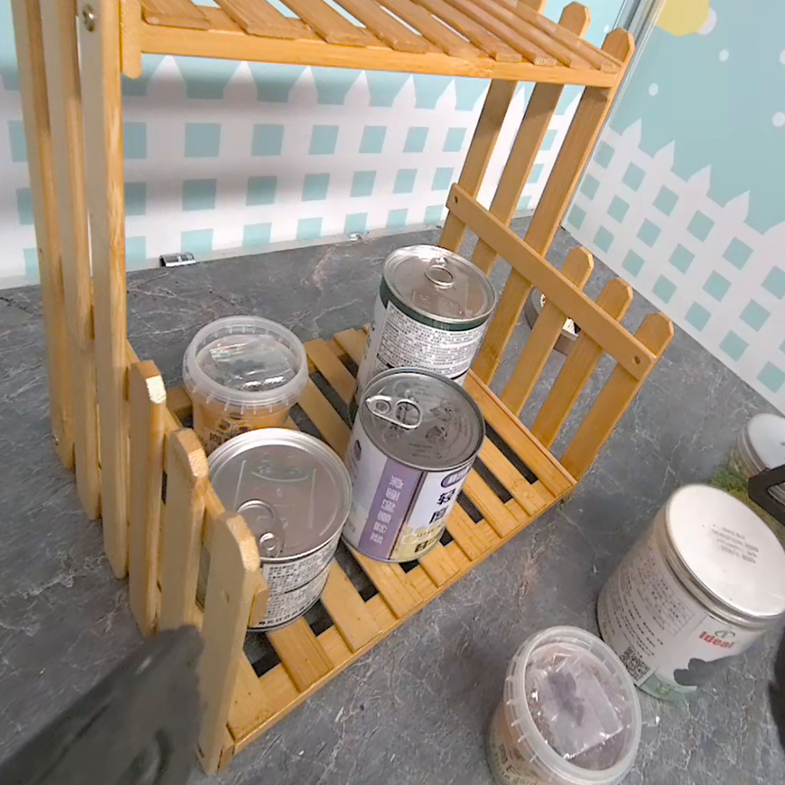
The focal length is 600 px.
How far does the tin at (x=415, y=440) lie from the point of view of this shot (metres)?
It's 0.33 metres away.
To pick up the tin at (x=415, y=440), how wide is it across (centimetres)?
Somewhere near 7 centimetres.
